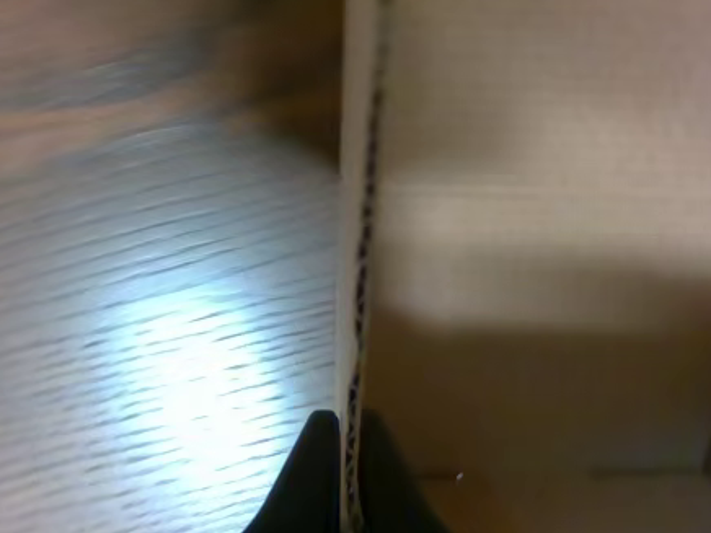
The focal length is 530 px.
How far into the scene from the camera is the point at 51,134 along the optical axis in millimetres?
131

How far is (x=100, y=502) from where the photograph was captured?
172 mm

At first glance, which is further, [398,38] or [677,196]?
[677,196]

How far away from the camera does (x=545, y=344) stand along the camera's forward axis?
0.17 meters

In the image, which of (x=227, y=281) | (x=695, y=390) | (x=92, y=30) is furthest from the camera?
(x=695, y=390)

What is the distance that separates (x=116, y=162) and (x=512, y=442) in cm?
14.8

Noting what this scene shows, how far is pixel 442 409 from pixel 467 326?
2.9cm

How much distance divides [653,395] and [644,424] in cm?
1.1

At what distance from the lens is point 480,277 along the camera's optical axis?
15.5 centimetres

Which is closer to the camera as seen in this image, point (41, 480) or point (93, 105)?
point (93, 105)

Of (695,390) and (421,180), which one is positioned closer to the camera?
(421,180)

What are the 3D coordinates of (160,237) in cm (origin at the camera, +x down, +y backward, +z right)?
(-0.8, -14.3, -5.3)

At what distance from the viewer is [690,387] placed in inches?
6.91

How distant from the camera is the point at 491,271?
0.15 metres

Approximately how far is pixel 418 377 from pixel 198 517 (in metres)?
0.09

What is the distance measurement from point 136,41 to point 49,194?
4.6cm

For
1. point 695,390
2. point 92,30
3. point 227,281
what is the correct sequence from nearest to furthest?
1. point 92,30
2. point 227,281
3. point 695,390

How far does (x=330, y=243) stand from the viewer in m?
0.15

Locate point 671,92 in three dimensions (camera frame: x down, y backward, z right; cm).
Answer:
(-4.7, -14.2, 8.5)

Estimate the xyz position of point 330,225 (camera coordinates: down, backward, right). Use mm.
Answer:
(-11, -148, -7)

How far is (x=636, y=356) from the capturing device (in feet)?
0.56

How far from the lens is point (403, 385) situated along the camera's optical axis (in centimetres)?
16.5
